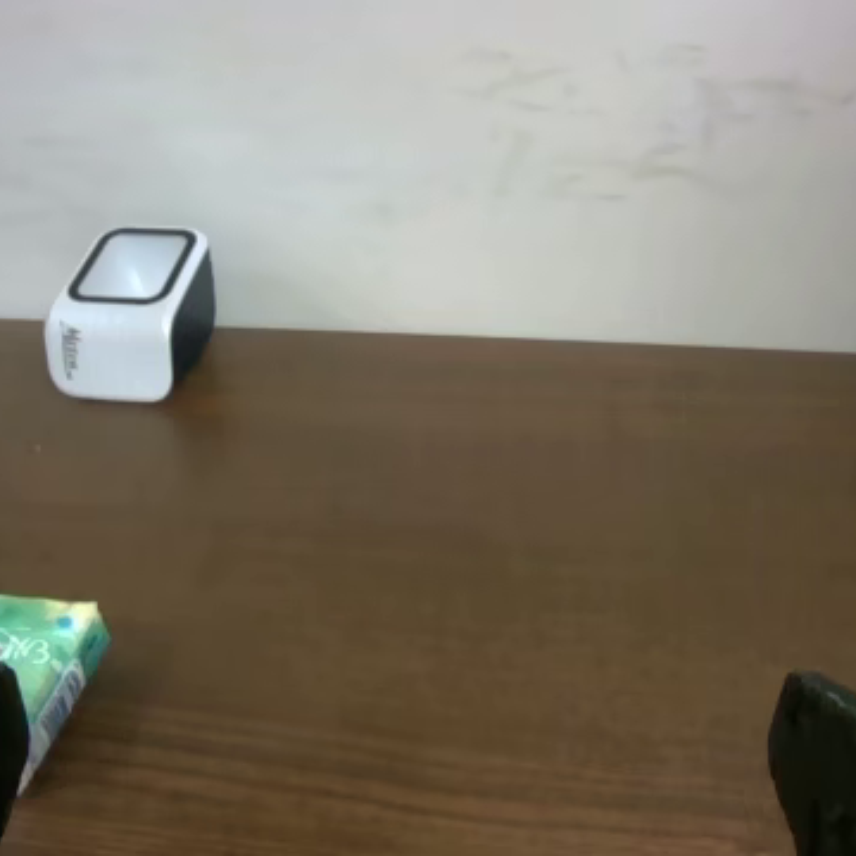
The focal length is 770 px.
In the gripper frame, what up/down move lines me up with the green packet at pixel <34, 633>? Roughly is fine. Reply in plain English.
It's 124 mm down.

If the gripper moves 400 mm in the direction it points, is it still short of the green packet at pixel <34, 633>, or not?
No.

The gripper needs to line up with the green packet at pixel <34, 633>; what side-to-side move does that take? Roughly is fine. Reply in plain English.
About 140 mm left.

